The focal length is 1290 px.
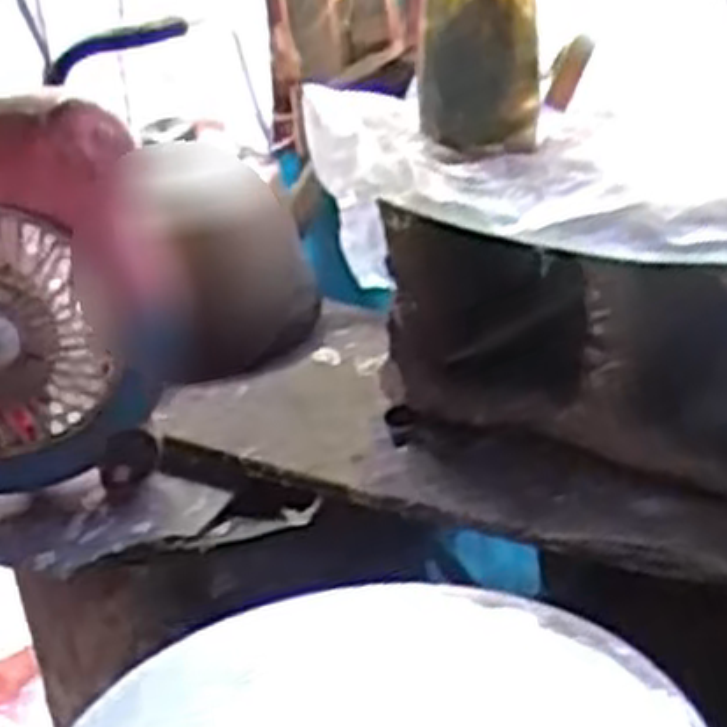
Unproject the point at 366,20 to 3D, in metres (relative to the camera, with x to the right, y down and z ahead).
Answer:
(0.005, -0.337, 1.312)

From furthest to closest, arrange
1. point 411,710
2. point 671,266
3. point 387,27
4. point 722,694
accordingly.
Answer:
point 387,27, point 722,694, point 671,266, point 411,710

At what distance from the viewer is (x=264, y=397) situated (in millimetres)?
1098

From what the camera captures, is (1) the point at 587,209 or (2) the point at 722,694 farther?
(2) the point at 722,694

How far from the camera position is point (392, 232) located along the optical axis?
3.314 feet

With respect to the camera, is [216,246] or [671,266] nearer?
[671,266]

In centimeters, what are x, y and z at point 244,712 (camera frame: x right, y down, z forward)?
(-6.9, 20.4, 74.9)

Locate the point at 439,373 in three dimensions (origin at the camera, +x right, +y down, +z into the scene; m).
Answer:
(0.060, 0.008, 1.004)

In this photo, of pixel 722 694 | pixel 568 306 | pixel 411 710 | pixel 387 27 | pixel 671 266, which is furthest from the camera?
pixel 387 27

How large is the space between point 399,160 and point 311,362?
28.6cm

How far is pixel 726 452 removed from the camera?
912mm

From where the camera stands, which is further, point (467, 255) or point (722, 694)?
point (722, 694)

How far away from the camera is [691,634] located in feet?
3.745

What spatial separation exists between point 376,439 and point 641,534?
251 mm

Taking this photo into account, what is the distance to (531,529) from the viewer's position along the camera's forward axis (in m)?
0.899

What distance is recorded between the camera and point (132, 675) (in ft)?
2.612

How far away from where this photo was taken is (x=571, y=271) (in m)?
0.915

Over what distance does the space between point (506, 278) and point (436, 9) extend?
0.715 feet

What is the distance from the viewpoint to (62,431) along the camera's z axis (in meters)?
1.009

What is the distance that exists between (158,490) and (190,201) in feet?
0.985

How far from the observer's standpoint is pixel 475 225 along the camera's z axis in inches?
34.68

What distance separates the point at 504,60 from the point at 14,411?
1.464ft

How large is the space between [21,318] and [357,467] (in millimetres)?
273
